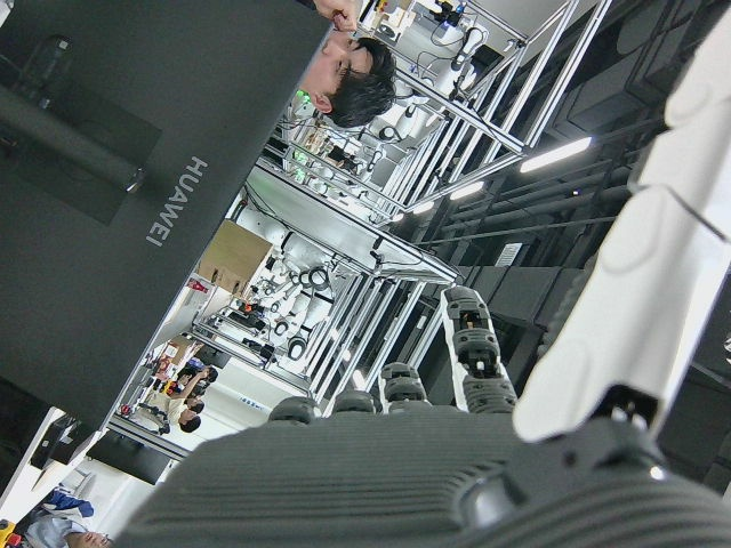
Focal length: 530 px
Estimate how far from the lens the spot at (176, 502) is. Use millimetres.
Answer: 82 mm.
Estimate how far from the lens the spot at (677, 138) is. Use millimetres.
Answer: 83 mm.
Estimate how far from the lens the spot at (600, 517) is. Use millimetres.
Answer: 67 mm.
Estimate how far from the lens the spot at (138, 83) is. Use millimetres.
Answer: 578 mm.
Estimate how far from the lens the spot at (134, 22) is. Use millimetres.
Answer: 579 mm.
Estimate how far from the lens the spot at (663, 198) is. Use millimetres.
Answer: 80 mm.
